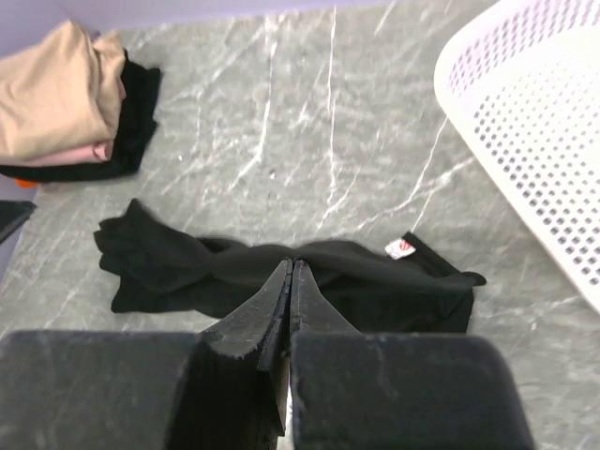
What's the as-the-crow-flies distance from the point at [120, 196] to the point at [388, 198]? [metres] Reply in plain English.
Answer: The point at [120, 196] and the point at [388, 198] are 0.452 m apart.
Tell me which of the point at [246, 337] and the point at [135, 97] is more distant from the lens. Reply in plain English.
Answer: Between the point at [135, 97] and the point at [246, 337], the one that lies farther from the camera is the point at [135, 97].
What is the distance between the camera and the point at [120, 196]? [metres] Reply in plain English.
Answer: Seen from the camera, the point at [120, 196] lies at a depth of 0.626 m.
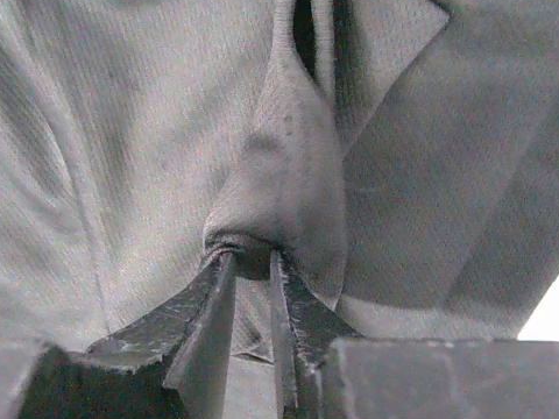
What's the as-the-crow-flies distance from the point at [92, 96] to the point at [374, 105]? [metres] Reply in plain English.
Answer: The point at [92, 96] and the point at [374, 105] are 0.081 m apart.
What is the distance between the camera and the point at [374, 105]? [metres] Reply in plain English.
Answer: Seen from the camera, the point at [374, 105] lies at a depth of 0.120 m.
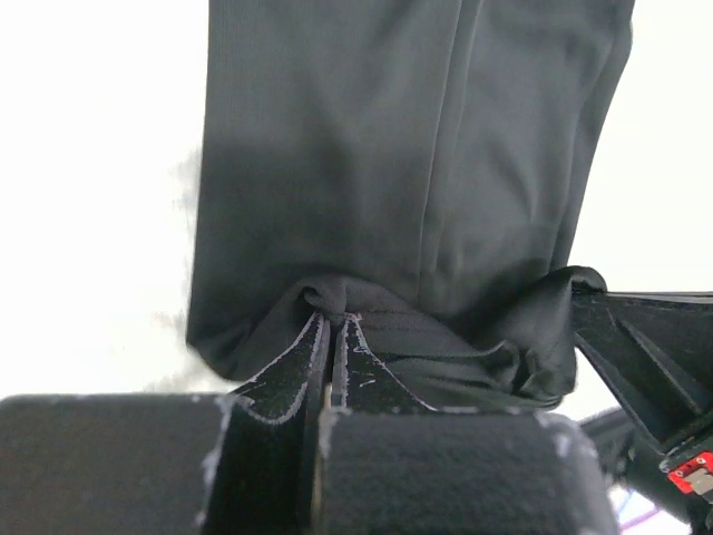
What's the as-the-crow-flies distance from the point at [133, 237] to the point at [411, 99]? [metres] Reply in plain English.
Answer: The point at [133, 237] and the point at [411, 99] are 0.124 m apart.
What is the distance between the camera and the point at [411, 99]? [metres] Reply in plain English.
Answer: Seen from the camera, the point at [411, 99] lies at a depth of 0.186 m.
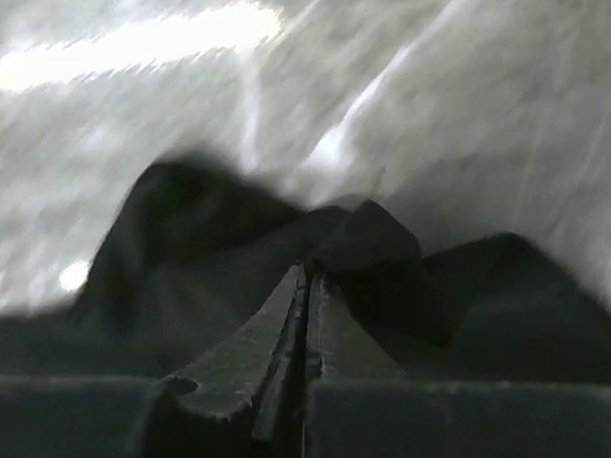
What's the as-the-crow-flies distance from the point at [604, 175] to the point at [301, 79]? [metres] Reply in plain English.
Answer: The point at [604, 175] and the point at [301, 79] are 0.096 m apart.
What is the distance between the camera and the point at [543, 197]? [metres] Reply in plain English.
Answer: Seen from the camera, the point at [543, 197] lies at a depth of 0.177 m.
